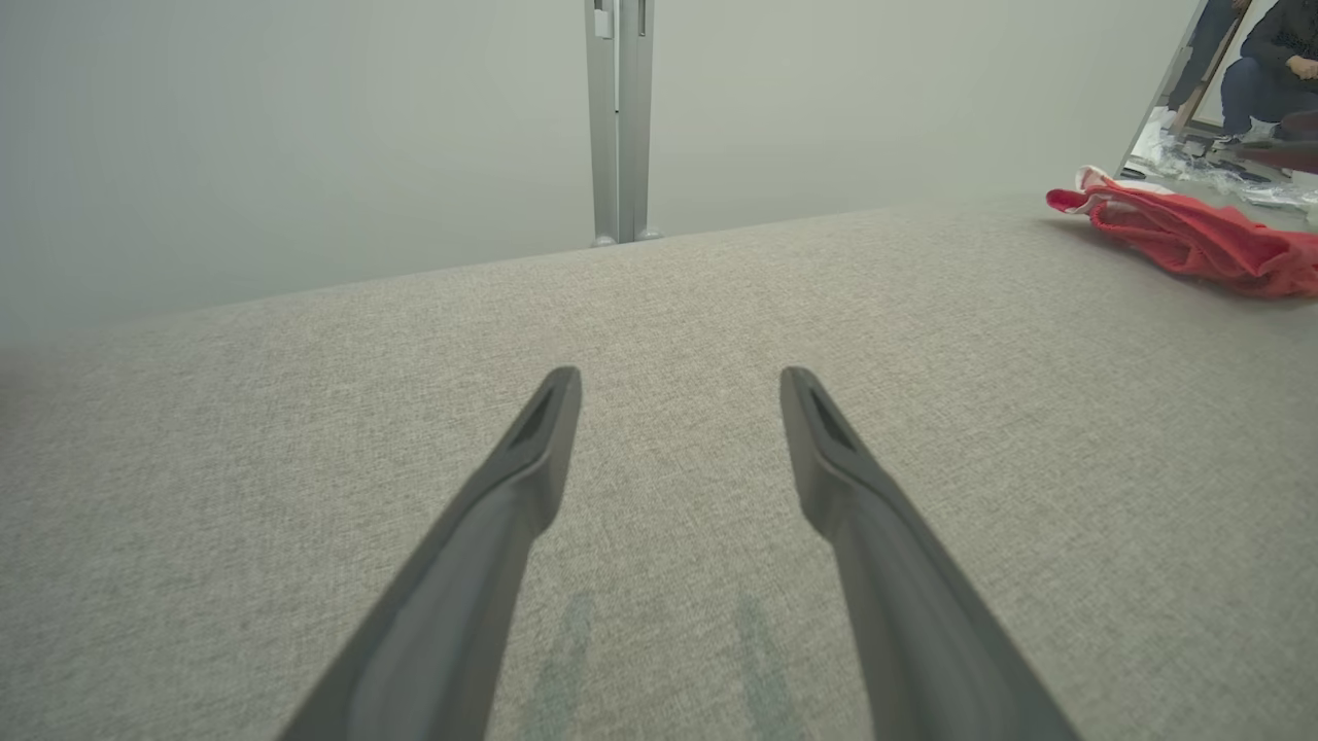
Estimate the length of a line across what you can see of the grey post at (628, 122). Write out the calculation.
Real size ≈ 7.3 cm
Edge pixels: (590, 123), (650, 122)
Apparent size = √((650 − 590)² + (123 − 122)²) = 60 px
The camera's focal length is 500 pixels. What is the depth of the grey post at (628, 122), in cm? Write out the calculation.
Depth = focal length × real size / apparent size = 500 × 7.3 / 60 = 60.8 cm
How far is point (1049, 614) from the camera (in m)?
0.144
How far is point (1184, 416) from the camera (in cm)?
21.7
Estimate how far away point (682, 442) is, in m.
0.190
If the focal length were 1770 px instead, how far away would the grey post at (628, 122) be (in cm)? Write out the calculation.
Depth = focal length × real size / apparent size = 1770 × 7.3 / 60 = 215.3 cm
